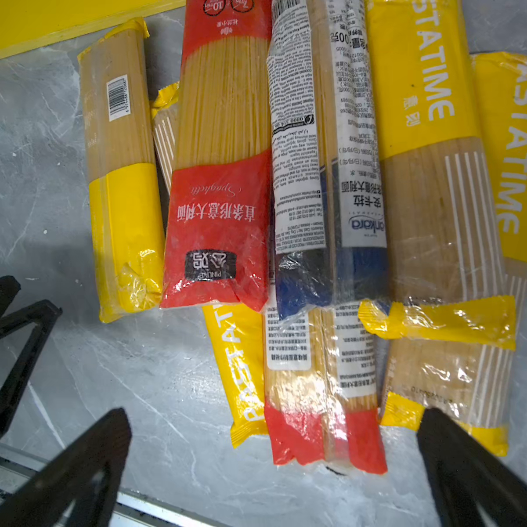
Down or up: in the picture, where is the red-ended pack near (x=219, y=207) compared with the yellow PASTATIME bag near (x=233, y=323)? up
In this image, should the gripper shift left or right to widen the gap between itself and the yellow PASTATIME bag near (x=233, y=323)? right
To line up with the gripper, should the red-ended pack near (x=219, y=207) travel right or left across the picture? right
